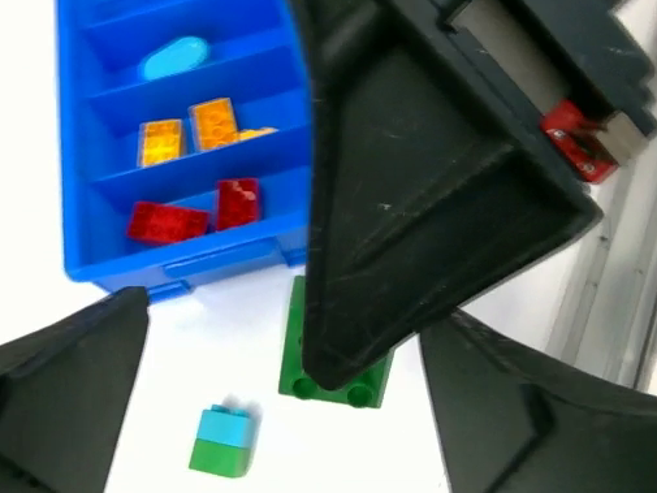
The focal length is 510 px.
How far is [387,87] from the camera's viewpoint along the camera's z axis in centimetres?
11.4

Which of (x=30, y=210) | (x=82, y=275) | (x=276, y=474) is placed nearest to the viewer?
(x=82, y=275)

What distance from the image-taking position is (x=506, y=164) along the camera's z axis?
11.3cm

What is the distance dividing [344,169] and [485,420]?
0.061 meters

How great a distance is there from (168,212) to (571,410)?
376 mm

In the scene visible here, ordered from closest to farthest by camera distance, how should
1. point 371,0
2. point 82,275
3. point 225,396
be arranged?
point 371,0 → point 82,275 → point 225,396

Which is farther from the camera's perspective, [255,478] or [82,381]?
[255,478]

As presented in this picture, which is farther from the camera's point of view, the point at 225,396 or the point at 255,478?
the point at 225,396

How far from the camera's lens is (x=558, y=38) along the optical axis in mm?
97

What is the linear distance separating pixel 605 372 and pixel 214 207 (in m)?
0.320

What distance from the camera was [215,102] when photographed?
0.438m

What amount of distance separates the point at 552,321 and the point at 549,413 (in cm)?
33.2

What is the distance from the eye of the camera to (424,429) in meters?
0.352

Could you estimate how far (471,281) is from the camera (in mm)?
121

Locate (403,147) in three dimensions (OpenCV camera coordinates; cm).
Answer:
(1.7, -2.2, 11.7)

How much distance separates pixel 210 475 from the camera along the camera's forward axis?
0.349 m

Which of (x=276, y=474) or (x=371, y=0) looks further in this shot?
(x=276, y=474)

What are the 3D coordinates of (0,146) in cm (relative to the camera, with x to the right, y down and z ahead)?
(-32.0, -9.8, 47.8)

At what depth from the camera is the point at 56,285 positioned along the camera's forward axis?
41.4cm

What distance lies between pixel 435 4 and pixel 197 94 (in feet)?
1.238

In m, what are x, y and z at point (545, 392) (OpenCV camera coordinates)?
(0.033, 0.022, 0.079)

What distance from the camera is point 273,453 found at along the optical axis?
0.352 metres
